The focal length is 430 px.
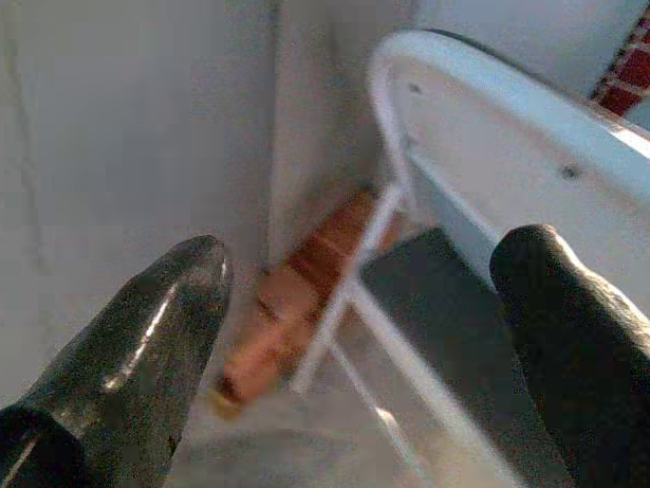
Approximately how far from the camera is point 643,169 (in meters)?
0.19

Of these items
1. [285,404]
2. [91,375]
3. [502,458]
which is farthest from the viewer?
[285,404]

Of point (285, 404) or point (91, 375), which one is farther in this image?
point (285, 404)

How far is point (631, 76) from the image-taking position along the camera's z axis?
558 millimetres

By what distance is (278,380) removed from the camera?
891mm

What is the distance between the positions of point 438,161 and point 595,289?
0.34m

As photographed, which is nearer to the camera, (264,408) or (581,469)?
(581,469)

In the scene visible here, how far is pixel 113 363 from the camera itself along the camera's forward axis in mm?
61

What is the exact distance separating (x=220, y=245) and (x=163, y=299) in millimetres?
32

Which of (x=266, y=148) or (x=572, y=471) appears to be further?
(x=266, y=148)

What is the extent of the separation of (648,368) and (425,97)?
296mm

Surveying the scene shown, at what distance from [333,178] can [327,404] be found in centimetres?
46.8

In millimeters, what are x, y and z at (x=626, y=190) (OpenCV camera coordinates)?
(141, -25, 198)

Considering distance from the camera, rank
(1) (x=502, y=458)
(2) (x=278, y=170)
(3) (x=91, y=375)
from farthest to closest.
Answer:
(2) (x=278, y=170) → (1) (x=502, y=458) → (3) (x=91, y=375)

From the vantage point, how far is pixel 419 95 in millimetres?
330

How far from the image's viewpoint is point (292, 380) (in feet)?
2.98

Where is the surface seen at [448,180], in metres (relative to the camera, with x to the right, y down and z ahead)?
(0.115, -0.059, 0.396)

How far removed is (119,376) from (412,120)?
1.177 feet

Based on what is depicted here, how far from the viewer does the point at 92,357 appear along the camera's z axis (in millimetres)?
62

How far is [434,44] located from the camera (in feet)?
0.88

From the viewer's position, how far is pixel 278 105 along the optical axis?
556mm

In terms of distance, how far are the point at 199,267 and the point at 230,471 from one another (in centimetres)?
85.9

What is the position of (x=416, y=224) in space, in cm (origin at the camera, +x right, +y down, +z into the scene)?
(13.1, -2.7, 60.5)
